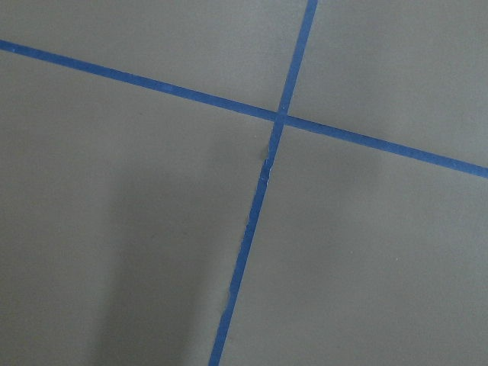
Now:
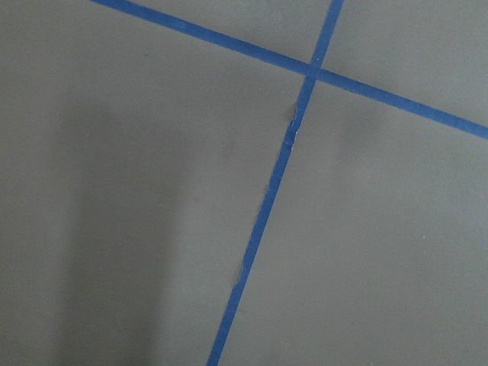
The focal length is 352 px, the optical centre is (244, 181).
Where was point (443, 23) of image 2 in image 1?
[389, 71]
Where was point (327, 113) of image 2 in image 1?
[296, 152]
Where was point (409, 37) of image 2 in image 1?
[360, 84]
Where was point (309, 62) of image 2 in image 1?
[276, 110]
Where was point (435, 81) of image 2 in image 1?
[388, 119]
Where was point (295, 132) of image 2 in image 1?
[269, 169]
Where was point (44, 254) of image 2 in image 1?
[52, 289]
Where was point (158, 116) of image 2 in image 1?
[151, 162]
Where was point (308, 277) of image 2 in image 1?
[291, 303]
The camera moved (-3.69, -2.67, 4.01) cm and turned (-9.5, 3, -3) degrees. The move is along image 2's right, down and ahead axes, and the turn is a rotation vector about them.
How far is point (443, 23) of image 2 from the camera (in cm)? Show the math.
Match in image 1: (389, 71)
Lens distortion: small
Without the rotation = (389, 71) rotated by (9.5, -3, 3) degrees = (384, 14)
Parallax in x = 384 − 443 = -59 px
Pixels from centre = 384 − 244 = 140 px
Depth = (focal length × move right − pixels from centre × move ahead) ÷ parallax = (352 × (-3.69) − 140 × 4.01) ÷ (-59) = (-1298.88 − 561.4) ÷ (-59) = -1860.28 ÷ (-59) = 31.5 cm
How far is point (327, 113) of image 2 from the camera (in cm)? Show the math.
Match in image 1: (296, 152)
Lens distortion: small
Without the rotation = (296, 152) rotated by (9.5, -3, 3) degrees = (281, 95)
Parallax in x = 281 − 327 = -46 px
Pixels from centre = 281 − 244 = 37 px
Depth = (focal length × move right − pixels from centre × move ahead) ÷ parallax = (352 × (-3.69) − 37 × 4.01) ÷ (-46) = (-1298.88 − 148.37) ÷ (-46) = -1447.25 ÷ (-46) = 31.5 cm
